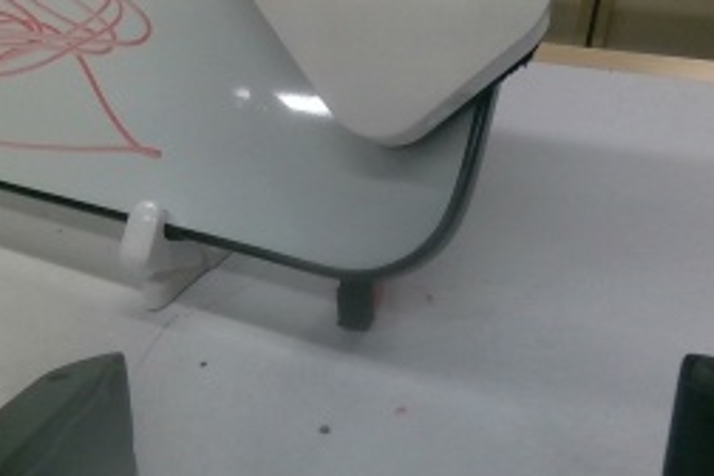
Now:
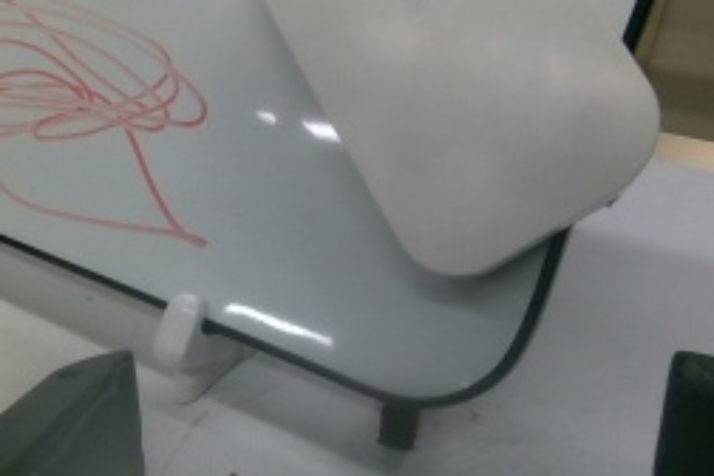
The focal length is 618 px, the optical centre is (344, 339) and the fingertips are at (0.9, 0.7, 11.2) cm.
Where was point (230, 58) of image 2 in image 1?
out of view
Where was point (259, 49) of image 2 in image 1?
out of view
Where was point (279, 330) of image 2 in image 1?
[236, 227]
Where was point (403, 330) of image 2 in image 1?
[348, 208]
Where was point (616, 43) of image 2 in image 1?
out of view
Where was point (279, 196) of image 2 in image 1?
[224, 100]
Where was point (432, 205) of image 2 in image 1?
[359, 77]
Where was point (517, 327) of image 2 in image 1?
[452, 188]
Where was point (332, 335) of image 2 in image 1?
[286, 223]
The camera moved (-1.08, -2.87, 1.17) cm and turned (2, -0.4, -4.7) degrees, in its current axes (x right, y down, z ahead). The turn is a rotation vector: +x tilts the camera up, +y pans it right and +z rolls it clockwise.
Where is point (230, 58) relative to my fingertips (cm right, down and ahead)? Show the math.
Match in image 1: out of view, so can't triangulate
Estimated depth ≈ 19.3 cm
Right of the camera = (x − centre x) × depth / focal length = (230 − 344) × 19.3 / 618 = -3.6 cm
Down from the camera = (y − centre y) × depth / focal length = (58 − 339) × 19.3 / 618 = -8.8 cm
Offset = (right, down, depth) − fingertips = (-3.6, -8.8, 19.3) − (0.9, 0.7, 11.2) = (-4.5, -9.5, 8.1) cm
Between the fingers? no
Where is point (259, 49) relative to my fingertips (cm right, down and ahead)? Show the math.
Match in image 1: out of view, so can't triangulate
Estimated depth ≈ 19.0 cm
Right of the camera = (x − centre x) × depth / focal length = (259 − 344) × 19.0 / 618 = -2.6 cm
Down from the camera = (y − centre y) × depth / focal length = (49 − 339) × 19.0 / 618 = -8.9 cm
Offset = (right, down, depth) − fingertips = (-2.6, -8.9, 19.0) − (0.9, 0.7, 11.2) = (-3.5, -9.6, 7.8) cm
Between the fingers? no
